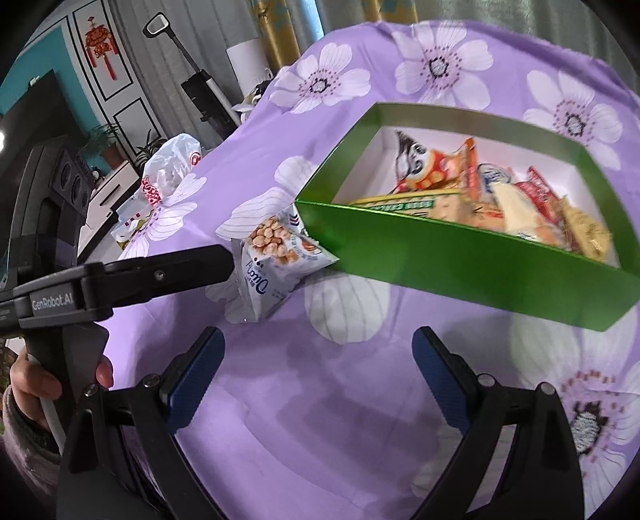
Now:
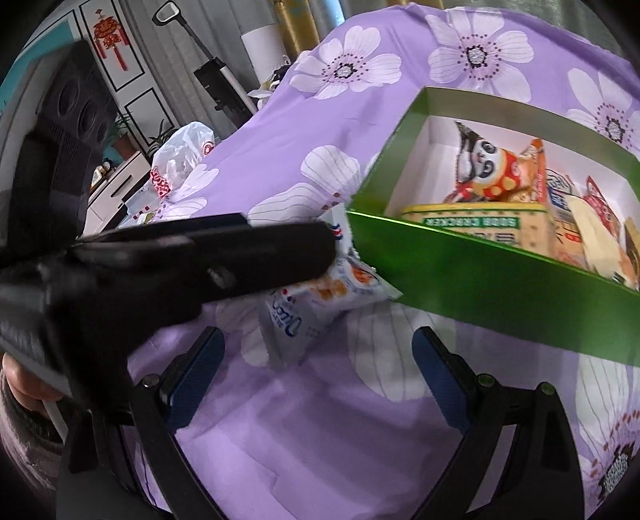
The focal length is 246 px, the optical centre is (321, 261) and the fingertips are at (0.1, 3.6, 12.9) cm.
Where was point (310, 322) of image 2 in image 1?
[275, 285]
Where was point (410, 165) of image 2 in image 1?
[359, 167]
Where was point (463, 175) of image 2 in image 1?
[402, 173]
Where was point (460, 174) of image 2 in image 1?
[400, 172]
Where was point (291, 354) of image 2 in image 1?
[261, 307]
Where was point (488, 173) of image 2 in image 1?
[418, 170]
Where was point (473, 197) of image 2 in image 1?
[408, 189]
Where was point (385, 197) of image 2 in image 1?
[331, 191]
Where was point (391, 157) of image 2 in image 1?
[336, 161]
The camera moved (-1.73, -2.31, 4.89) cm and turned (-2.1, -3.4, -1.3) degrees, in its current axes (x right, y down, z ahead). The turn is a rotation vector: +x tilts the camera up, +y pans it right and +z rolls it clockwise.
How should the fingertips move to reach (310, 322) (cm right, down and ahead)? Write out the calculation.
In image 1: (275, 285)
Lens distortion: small
With the camera's turn undone = (275, 285) rotated by (2.1, 3.4, 1.3) degrees = (290, 275)
Shift in y = 275 − 322 = -47 px
Pixels from centre = 275 − 261 = 14 px
Depth = (focal length × move down − pixels from centre × move ahead) ÷ shift = (246 × (-2.31) − 14 × 4.89) ÷ (-47) = (-568.26 − 68.46) ÷ (-47) = -636.72 ÷ (-47) = 13.5 cm
Right of the camera = (x − centre x) × depth ÷ focal length = (310 − 321) × 13.5 ÷ 246 = -0.6 cm
Down from the camera = (y − centre y) × depth ÷ focal length = (322 − 261) × 13.5 ÷ 246 = 3.3 cm
From the fingertips = (right, down, depth) − fingertips = (-0.6, 3.3, 13.5) − (0.1, 3.6, 12.9) = (-0.7, -0.3, 0.6) cm
Between the fingers? maybe
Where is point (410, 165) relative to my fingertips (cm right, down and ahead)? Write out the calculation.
In image 1: (359, 167)
Lens distortion: too large to triangulate
Estimated depth ≈ 16.9 cm
Right of the camera ≈ 6.8 cm
Down from the camera ≈ -7.3 cm
From the fingertips = (right, down, depth) − fingertips = (6.8, -7.3, 16.9) − (0.1, 3.6, 12.9) = (6.7, -10.9, 4.0) cm
Between the fingers? no
